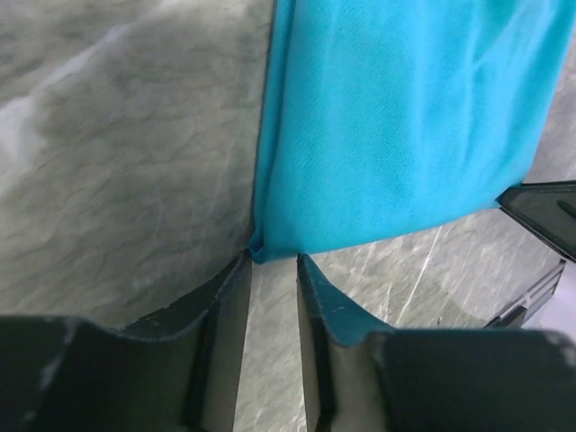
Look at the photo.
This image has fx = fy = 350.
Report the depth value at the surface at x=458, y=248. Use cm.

Approx. 29.8 cm.

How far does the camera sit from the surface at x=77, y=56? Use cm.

Approx. 9.2 cm.

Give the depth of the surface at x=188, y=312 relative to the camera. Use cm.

Approx. 8.3 cm.

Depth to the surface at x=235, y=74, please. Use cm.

Approx. 12.1 cm.

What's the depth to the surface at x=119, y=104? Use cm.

Approx. 10.2 cm.

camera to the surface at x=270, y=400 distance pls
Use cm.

Approx. 20.3 cm.

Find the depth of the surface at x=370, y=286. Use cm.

Approx. 22.8 cm.

